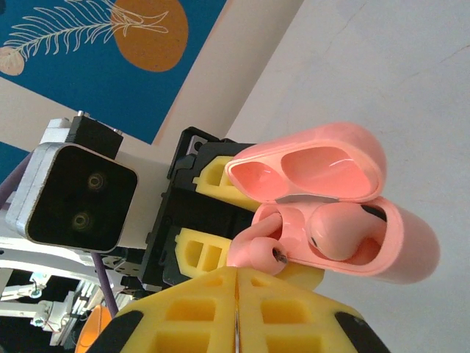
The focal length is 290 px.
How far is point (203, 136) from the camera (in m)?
0.178
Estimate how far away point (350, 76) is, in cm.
40.9
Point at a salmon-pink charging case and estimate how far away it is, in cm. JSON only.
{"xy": [333, 162], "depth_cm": 7.7}
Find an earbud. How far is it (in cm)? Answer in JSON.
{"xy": [258, 251], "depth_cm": 8.9}
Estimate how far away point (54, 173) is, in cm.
11.3
